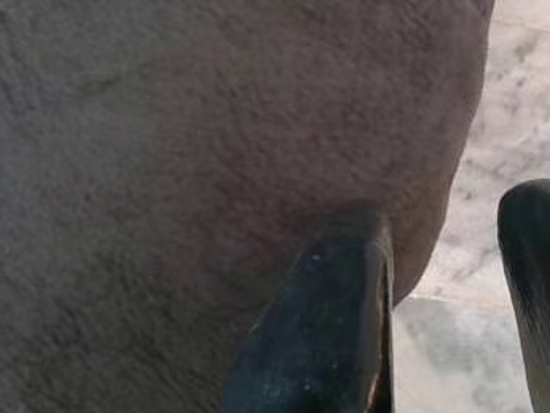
Camera-to-point at <273, 112> range? -> 9.7cm
Please tell me the depth of the point at <467, 380> as seen from the camera. -> 68.1cm
What depth does the camera see the point at <190, 69> at? -> 9.3cm
For the log: distance between the point at <420, 58> and the point at <141, 318>? -> 6.0cm
Taking 5cm as the threshold, is the point at <158, 412> beyond it from the camera? Yes or no? -> Yes
What is the distance between the camera and the point at <314, 32>? -> 9.7cm
